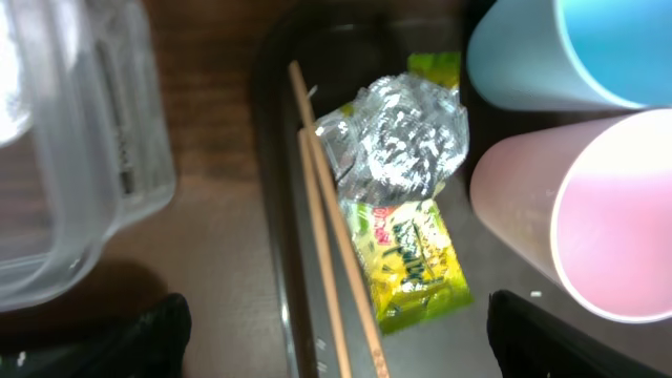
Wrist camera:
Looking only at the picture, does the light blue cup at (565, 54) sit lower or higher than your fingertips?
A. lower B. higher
B.
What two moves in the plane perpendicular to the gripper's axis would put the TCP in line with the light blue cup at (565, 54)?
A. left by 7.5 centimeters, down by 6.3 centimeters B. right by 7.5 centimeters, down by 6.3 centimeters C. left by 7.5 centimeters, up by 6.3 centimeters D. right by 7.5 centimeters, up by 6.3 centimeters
D.
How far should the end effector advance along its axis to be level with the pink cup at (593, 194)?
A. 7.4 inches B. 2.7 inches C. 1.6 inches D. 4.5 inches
B.
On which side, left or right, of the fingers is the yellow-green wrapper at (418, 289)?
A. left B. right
B.
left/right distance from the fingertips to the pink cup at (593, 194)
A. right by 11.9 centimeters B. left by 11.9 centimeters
A.
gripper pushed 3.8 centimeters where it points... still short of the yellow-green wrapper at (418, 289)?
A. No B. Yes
B.
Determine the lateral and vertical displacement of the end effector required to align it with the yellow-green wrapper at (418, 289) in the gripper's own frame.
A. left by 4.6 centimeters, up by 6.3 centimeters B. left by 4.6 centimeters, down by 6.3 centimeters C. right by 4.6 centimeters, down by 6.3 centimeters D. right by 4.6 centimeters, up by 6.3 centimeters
C.
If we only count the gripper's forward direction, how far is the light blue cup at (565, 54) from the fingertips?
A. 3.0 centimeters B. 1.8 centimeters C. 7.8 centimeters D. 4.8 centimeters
D.
